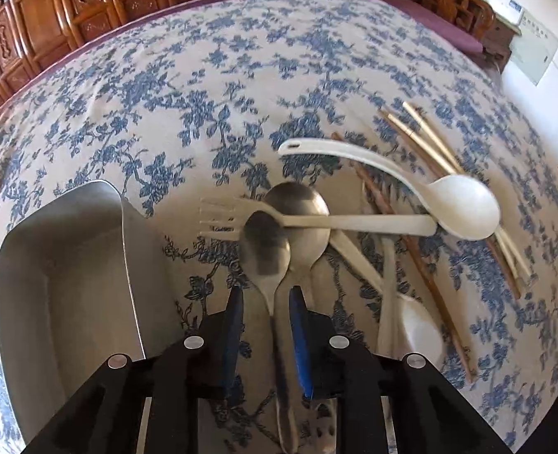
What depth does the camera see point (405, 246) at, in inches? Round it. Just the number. 6
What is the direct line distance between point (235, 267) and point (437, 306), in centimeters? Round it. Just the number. 13
